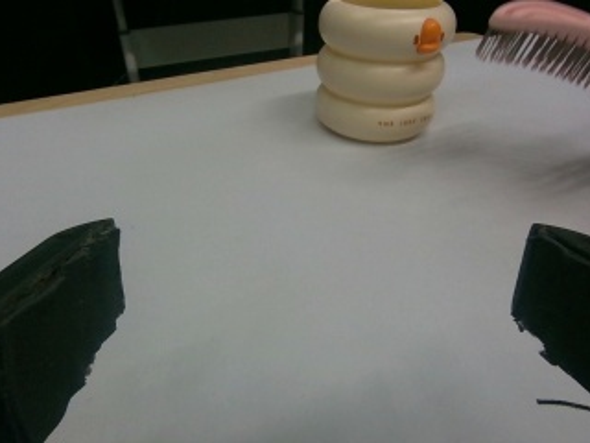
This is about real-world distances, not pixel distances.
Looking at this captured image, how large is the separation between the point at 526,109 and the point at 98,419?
43.0 cm

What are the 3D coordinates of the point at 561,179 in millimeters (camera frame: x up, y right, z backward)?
(30, 194, -298)

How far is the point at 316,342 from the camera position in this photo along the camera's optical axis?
0.598 ft

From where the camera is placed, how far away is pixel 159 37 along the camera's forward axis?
1.586m

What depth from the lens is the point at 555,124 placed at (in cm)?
37.3

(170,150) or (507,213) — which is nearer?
(507,213)

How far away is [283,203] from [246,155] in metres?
0.071

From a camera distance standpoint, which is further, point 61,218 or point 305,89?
point 305,89

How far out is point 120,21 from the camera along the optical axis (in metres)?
1.459

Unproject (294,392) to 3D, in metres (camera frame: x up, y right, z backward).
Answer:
(-0.069, -0.001, -0.163)

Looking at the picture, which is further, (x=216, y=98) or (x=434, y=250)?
(x=216, y=98)

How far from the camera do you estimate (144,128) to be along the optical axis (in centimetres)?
34.7

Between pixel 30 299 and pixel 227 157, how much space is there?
25.8cm

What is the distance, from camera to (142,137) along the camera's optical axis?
13.17 inches

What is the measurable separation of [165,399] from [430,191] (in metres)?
0.213

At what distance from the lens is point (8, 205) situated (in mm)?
255

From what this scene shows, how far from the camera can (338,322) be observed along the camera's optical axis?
19.1cm
